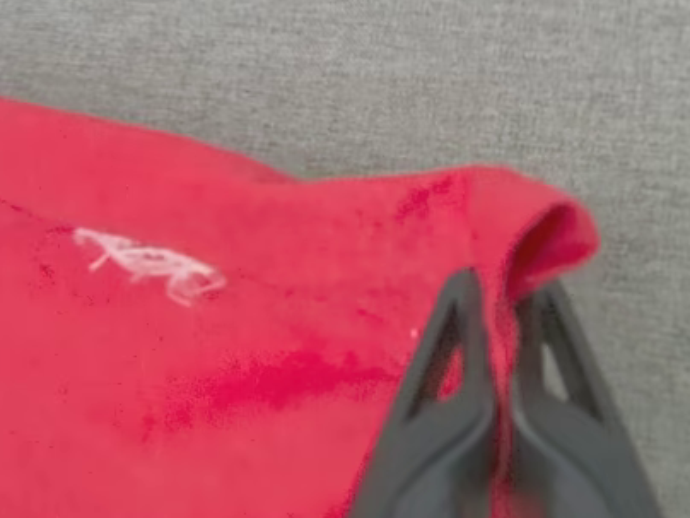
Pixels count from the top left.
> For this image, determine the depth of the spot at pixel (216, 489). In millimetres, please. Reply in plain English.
The spot at pixel (216, 489) is at a depth of 176 millimetres.
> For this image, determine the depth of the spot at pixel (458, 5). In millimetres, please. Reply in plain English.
The spot at pixel (458, 5) is at a depth of 188 millimetres.
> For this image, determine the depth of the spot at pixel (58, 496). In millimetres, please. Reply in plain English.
The spot at pixel (58, 496) is at a depth of 189 millimetres.
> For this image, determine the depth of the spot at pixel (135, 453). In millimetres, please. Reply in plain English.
The spot at pixel (135, 453) is at a depth of 186 millimetres.
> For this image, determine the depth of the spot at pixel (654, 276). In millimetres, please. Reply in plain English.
The spot at pixel (654, 276) is at a depth of 158 millimetres.
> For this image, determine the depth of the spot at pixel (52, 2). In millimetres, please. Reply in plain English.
The spot at pixel (52, 2) is at a depth of 224 millimetres.
